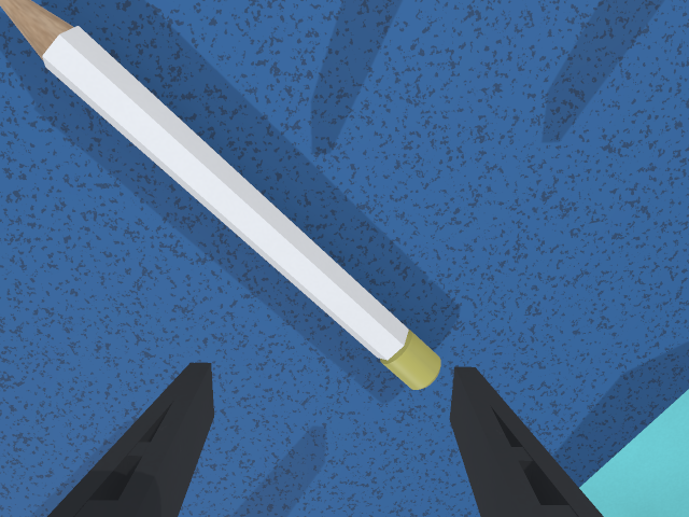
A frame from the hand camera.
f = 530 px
> Please tell me the depth of the pencil at [221, 189] as seen from the camera. Answer in a sentence.
Measured from the camera, the pencil at [221, 189] is 10.8 cm away.
> What's the difference between how far the surface at [584, 365] is and how far the surface at [390, 142] is from the camera? Answer in a sentence.
From the viewpoint, the surface at [584, 365] is farther than the surface at [390, 142] by approximately 2.2 cm.
> what is distance of the surface at [505, 368] to the camera
Answer in a sentence.
The surface at [505, 368] lies at roughly 13.8 cm from the camera.
> In three-dimensional space, how far apart are the surface at [390, 142] and the pencil at [221, 189]? Answer in a sentence.
The distance separating the surface at [390, 142] and the pencil at [221, 189] is roughly 3.8 cm.
